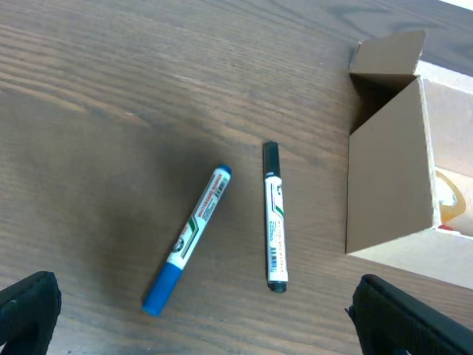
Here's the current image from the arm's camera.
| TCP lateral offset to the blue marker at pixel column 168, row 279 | Left: 2.7 cm |
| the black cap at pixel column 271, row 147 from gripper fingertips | 23.8 cm |
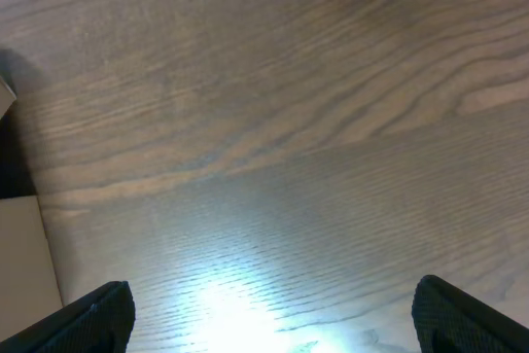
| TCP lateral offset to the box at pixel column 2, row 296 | Left: 22.7 cm |
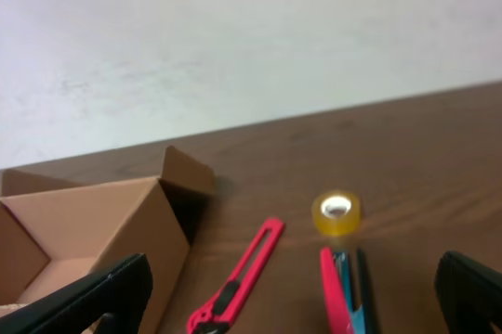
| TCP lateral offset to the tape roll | Right: 5.1 cm |
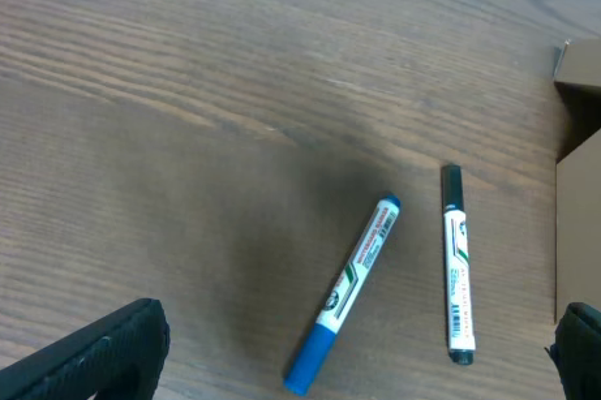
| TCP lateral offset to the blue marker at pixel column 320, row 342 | Left: 2.2 cm |
